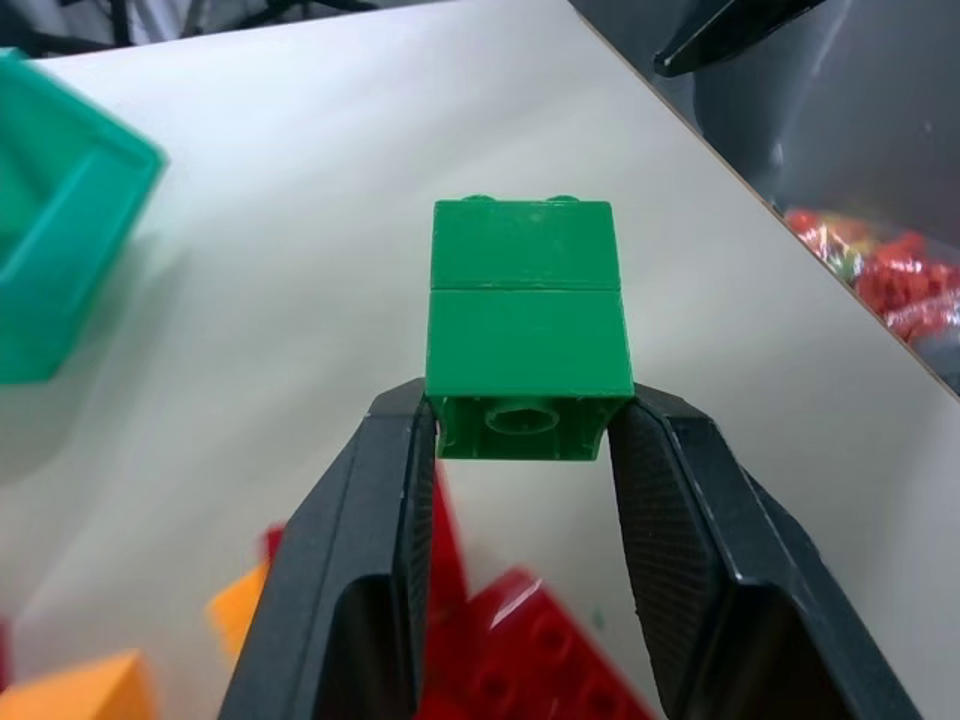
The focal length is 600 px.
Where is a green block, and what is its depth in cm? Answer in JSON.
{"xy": [525, 321], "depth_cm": 9.0}
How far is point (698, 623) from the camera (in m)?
0.063
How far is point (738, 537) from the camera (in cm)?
6.2
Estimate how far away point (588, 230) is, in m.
0.099
